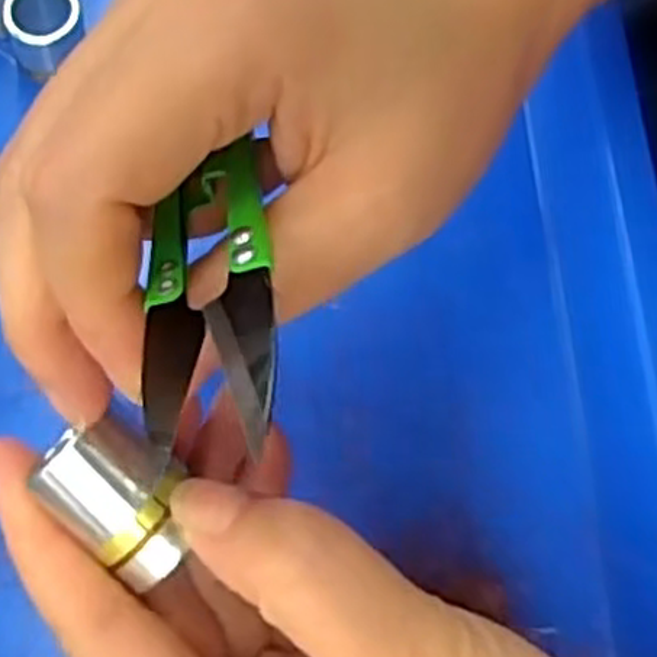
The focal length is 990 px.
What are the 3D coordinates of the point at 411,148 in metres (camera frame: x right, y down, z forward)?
(0.014, -0.031, 0.170)

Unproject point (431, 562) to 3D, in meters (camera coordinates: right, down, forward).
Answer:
(0.025, 0.057, 0.270)

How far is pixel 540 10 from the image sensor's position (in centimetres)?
20.1

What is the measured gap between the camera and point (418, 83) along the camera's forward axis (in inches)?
6.62

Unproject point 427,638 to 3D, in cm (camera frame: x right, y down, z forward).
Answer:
(1.5, 5.0, 18.0)

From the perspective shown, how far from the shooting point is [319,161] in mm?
170

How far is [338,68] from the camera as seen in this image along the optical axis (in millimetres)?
159

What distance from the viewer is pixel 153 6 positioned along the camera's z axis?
5.93 inches

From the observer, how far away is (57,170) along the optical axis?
147 millimetres

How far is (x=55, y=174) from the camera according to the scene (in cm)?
14.7

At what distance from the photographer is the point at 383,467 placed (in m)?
0.281

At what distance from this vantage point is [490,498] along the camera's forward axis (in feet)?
0.913

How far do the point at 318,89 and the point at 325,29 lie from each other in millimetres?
10
